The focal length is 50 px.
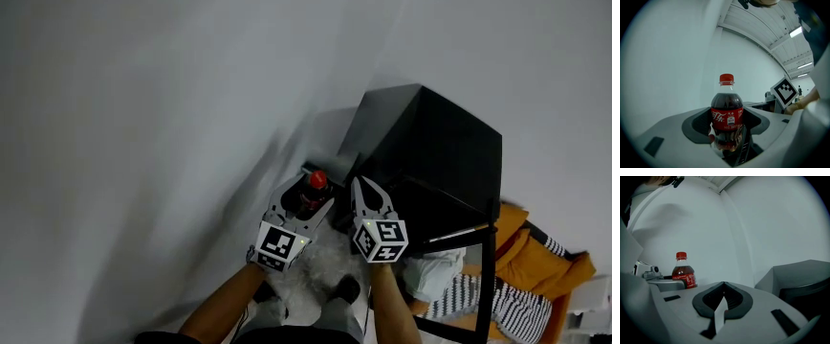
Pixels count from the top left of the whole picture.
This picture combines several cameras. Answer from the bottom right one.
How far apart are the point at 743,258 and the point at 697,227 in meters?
0.47

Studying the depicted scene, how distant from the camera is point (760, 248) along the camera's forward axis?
391mm

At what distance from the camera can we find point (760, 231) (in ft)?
1.20

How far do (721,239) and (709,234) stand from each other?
0.358 feet

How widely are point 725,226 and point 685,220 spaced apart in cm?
41.2

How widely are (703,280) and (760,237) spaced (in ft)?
1.90

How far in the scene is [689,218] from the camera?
26.0 centimetres

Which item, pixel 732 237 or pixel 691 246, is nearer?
pixel 691 246

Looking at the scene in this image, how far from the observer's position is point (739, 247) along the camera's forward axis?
491 millimetres

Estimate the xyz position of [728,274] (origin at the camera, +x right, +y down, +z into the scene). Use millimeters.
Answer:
(37, 141, 431)

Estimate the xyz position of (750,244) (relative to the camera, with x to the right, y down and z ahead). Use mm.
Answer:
(248, -139, 442)

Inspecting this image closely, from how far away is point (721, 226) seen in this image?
0.47 metres

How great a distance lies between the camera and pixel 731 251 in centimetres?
49.8

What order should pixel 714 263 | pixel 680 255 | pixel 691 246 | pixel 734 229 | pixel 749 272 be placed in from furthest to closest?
pixel 734 229 → pixel 749 272 → pixel 714 263 → pixel 691 246 → pixel 680 255

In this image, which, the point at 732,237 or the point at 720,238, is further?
the point at 732,237

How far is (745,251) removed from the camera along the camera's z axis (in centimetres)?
44.9

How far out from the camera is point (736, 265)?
20.15 inches

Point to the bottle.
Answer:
(684, 271)
